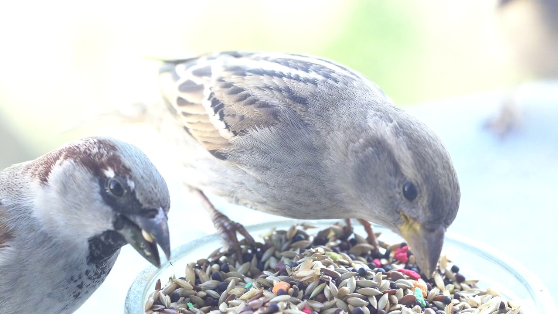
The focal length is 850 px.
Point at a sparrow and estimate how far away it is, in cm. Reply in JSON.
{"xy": [307, 145], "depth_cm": 17.3}
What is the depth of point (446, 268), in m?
0.179
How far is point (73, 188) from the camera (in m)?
0.148
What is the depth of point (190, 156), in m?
0.192
